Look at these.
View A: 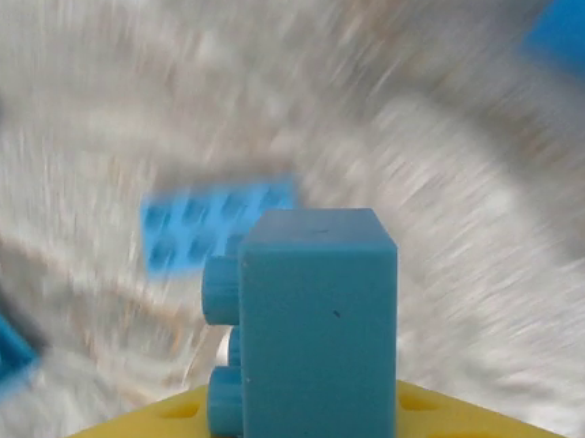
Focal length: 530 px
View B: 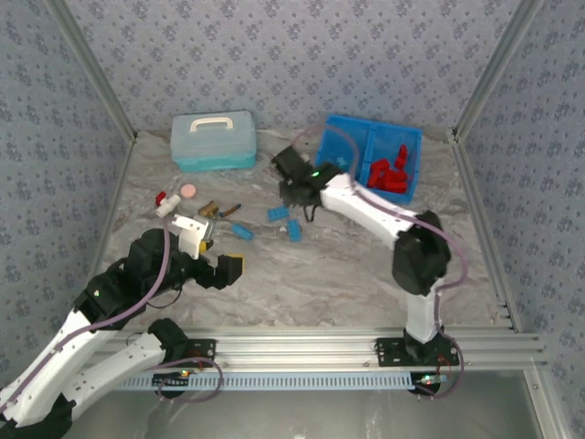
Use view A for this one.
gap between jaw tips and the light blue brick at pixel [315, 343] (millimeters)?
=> 32 millimetres
